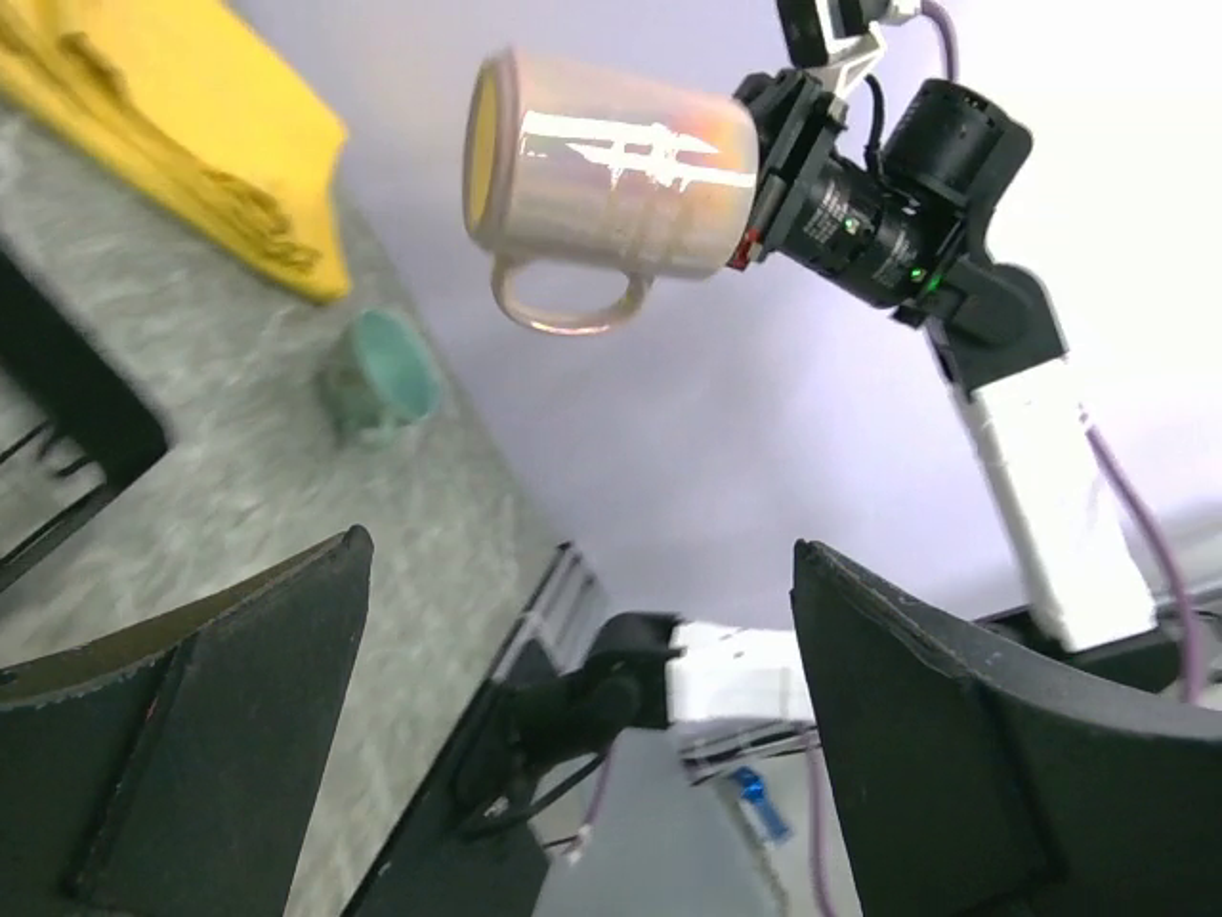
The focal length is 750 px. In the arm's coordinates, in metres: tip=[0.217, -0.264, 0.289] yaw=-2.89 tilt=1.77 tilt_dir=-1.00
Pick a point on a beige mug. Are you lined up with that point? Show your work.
Beige mug: at (596, 167)
Where the gripper would land if lowered straight down: left of the image
Gap right in the image ≈ -0.040 m (measured parallel to the ground, though from here the point appears right of the landing spot)
Gap up in the image ≈ 0.212 m
Image right, in the arm's axes = (cos(yaw), sin(yaw)) = (cos(-2.89), sin(-2.89)) = (-0.969, -0.249)
Image up, in the arm's axes = (-sin(yaw), cos(yaw)) = (0.249, -0.969)
Move = gap right * image right + gap up * image up = -0.040 * (-0.969, -0.249) + 0.212 * (0.249, -0.969) = (0.092, -0.195) m
Target = tip + move = (0.217, -0.264) + (0.092, -0.195) = (0.309, -0.459) m
Distance to move = sqrt(0.092^2 + (-0.195)^2) = 0.216 m
Lined up (within 0.02 m)? 0.216 >= 0.02, so no
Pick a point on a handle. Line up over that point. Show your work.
Handle: at (510, 266)
Where the gripper would land if lowered straight down: left of the image
Gap right in the image ≈ -0.021 m (measured parallel to the ground, though from here the point appears right of the landing spot)
Gap up in the image ≈ 0.235 m
Image right, in the arm's axes = (cos(yaw), sin(yaw)) = (cos(-2.89), sin(-2.89)) = (-0.969, -0.249)
Image up, in the arm's axes = (-sin(yaw), cos(yaw)) = (0.249, -0.969)
Move = gap right * image right + gap up * image up = -0.021 * (-0.969, -0.249) + 0.235 * (0.249, -0.969) = (0.079, -0.222) m
Target = tip + move = (0.217, -0.264) + (0.079, -0.222) = (0.296, -0.486) m
Distance to move = sqrt(0.079^2 + (-0.222)^2) = 0.236 m
Lined up already (within 0.02 m)? 0.236 >= 0.02, so no
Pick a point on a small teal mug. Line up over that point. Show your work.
Small teal mug: at (367, 411)
Where the gripper would land if lowered straight down: left of the image
Gap right in the image ≈ 0.025 m
Gap up in the image ≈ 0.362 m
Image right, in the arm's axes = (cos(yaw), sin(yaw)) = (cos(-2.89), sin(-2.89)) = (-0.969, -0.249)
Image up, in the arm's axes = (-sin(yaw), cos(yaw)) = (0.249, -0.969)
Move = gap right * image right + gap up * image up = 0.025 * (-0.969, -0.249) + 0.362 * (0.249, -0.969) = (0.066, -0.357) m
Target = tip + move = (0.217, -0.264) + (0.066, -0.357) = (0.283, -0.621) m
Distance to move = sqrt(0.066^2 + (-0.357)^2) = 0.363 m
Lined up already (within 0.02 m)? 0.363 >= 0.02, so no
